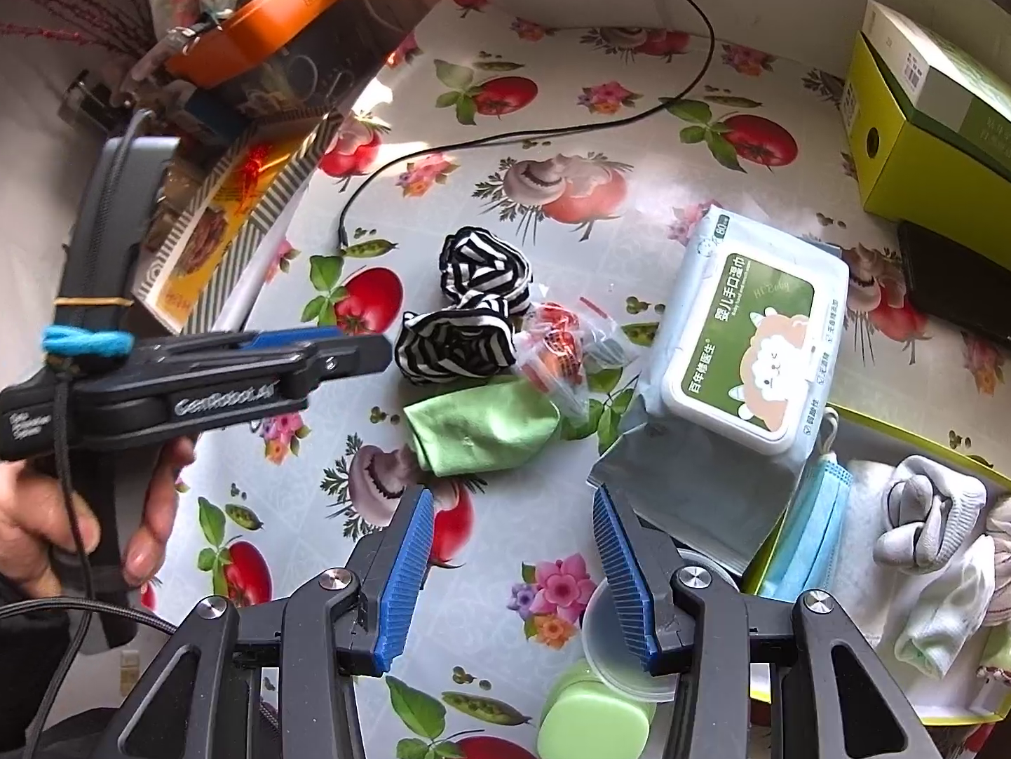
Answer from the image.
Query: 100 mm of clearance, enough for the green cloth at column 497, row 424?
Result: yes
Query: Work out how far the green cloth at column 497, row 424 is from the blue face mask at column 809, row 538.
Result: 178 mm
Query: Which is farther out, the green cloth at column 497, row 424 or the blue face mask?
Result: the green cloth
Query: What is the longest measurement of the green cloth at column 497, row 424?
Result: 89 mm
